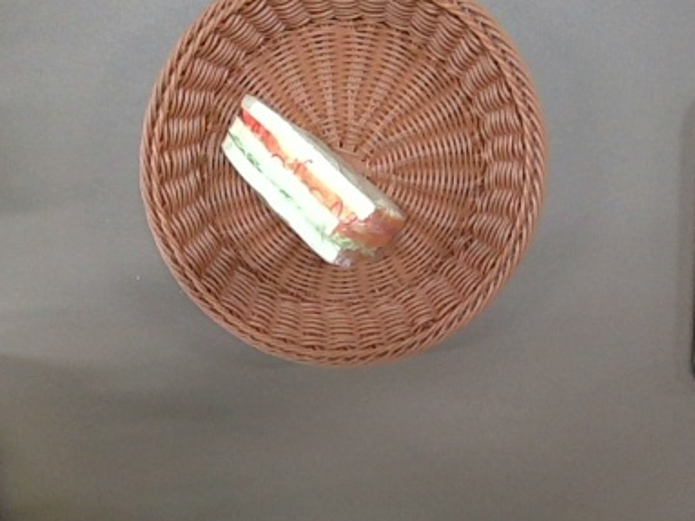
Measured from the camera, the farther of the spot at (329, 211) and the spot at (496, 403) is the spot at (496, 403).
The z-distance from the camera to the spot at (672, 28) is 56 centimetres.
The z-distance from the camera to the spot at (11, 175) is 56 centimetres.
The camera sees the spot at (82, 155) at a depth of 56 centimetres.
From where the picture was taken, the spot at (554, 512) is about 64 centimetres away.
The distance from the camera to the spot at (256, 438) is 62 centimetres.
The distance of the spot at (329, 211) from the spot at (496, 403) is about 27 centimetres.
